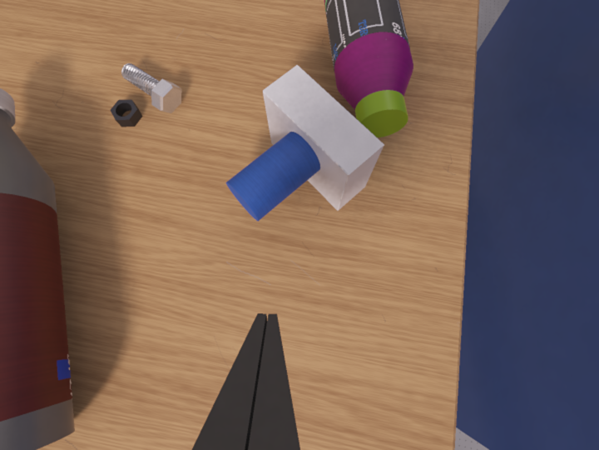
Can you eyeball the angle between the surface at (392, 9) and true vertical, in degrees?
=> 61°
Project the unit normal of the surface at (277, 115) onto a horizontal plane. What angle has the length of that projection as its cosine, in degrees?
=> 0°
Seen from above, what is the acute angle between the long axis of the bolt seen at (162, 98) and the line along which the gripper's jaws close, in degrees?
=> 35°
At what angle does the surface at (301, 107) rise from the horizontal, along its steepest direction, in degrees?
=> 0°
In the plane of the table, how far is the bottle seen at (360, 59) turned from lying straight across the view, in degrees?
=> 85°
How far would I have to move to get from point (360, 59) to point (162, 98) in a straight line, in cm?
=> 12.9 cm
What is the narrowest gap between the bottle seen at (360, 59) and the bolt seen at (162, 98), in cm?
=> 10.5 cm
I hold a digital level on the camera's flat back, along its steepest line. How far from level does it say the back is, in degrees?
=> 17°
